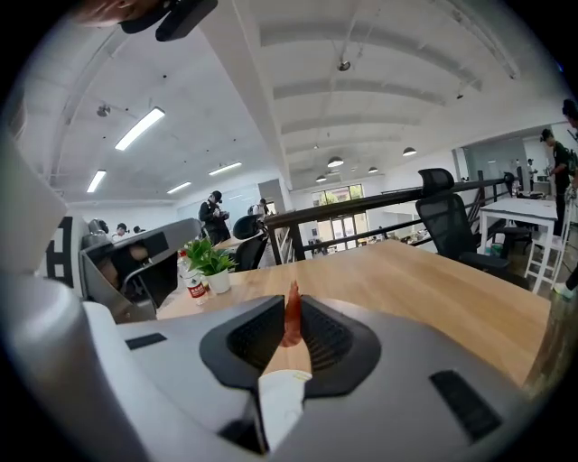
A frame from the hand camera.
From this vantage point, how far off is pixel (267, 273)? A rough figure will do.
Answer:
65 cm
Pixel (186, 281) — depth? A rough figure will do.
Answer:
42 cm
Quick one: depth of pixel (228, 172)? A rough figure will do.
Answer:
502 cm
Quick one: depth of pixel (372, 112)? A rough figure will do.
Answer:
310 cm
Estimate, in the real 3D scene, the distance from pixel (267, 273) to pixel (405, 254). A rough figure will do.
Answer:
65 cm
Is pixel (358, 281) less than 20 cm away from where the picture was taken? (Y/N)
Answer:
N
